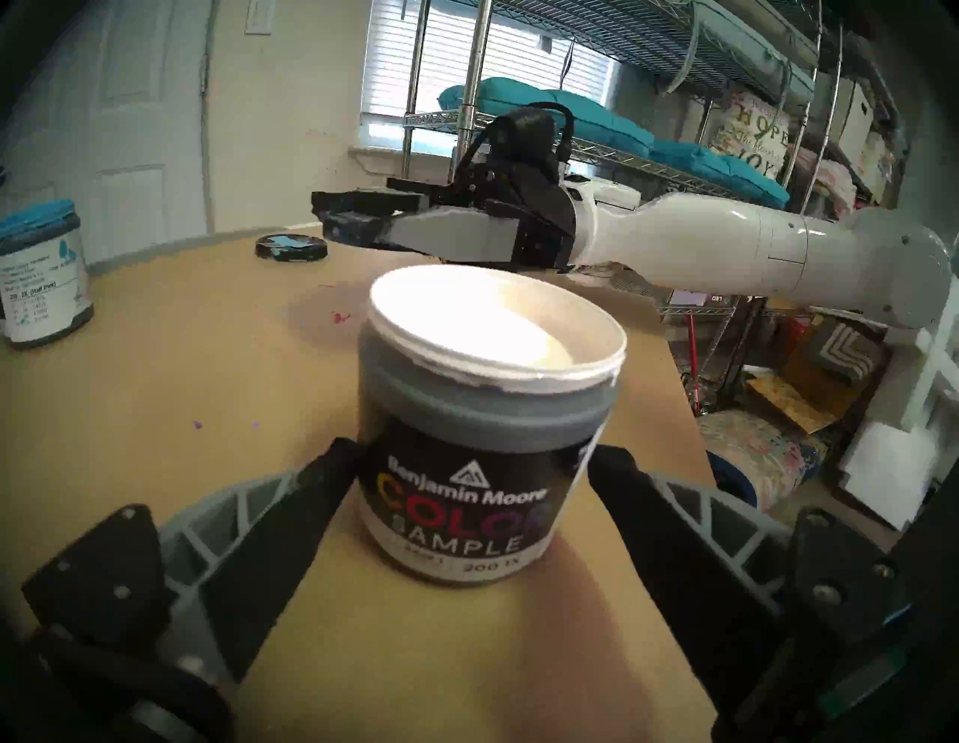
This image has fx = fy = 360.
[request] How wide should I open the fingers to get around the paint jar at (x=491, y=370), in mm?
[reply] roughly 60 mm
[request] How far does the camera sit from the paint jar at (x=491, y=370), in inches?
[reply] Looks like 2.9 in.
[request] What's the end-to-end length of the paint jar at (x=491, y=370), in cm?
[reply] That's around 9.8 cm.
